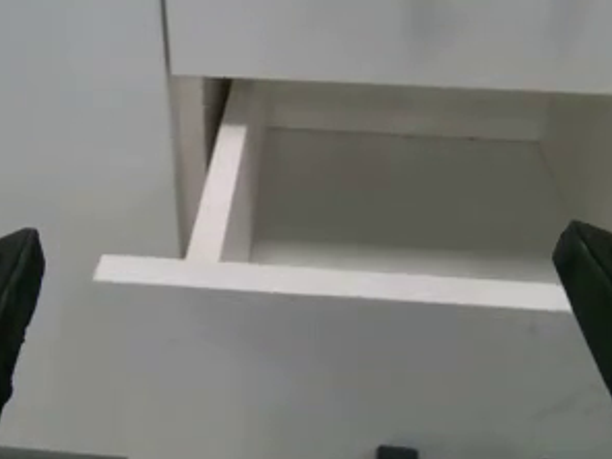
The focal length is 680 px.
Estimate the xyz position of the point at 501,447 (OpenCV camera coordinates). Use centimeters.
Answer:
(9.9, 11.1, 34.0)

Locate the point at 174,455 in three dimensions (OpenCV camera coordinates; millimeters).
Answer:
(-72, 124, 354)

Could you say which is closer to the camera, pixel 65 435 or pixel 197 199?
pixel 197 199

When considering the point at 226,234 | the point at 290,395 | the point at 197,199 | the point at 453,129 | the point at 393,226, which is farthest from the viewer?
the point at 453,129

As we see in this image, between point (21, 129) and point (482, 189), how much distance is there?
41.0 centimetres

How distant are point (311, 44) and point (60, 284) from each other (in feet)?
0.916

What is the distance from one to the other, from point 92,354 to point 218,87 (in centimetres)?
27.2

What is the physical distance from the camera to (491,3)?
408mm

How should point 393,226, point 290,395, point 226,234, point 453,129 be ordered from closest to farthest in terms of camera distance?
point 290,395 → point 226,234 → point 393,226 → point 453,129

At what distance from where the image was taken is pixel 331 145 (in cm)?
68.9

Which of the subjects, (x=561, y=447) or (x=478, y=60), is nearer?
(x=561, y=447)

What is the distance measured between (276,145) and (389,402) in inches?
15.83

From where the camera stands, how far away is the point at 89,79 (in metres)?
0.435

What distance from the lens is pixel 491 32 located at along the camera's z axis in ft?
1.372

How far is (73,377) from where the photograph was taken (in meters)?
0.599

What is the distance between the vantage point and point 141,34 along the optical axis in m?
0.418

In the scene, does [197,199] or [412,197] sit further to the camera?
[412,197]

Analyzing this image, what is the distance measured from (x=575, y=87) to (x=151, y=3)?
263 mm

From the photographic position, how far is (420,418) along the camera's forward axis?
1.082 feet

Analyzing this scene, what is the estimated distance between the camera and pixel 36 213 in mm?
496

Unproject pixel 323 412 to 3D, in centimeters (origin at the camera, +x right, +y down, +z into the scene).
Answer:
(0.8, 9.2, 32.9)

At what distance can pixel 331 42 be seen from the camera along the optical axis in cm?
42.1

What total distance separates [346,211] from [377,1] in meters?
0.237
